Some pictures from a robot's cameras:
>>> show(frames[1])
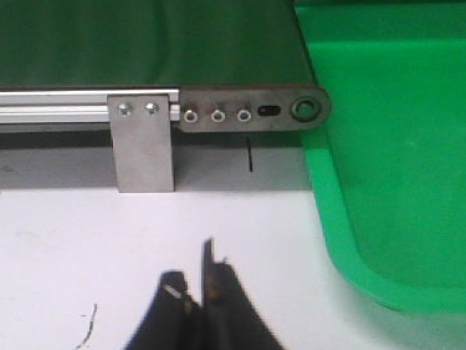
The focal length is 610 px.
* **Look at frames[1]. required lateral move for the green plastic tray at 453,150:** right
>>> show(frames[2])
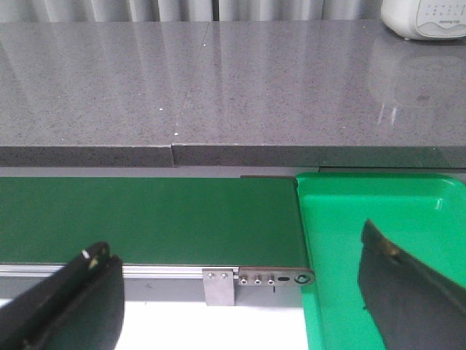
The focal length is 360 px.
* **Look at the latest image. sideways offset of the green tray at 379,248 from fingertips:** 3.9 centimetres right
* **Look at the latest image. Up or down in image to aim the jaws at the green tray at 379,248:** up
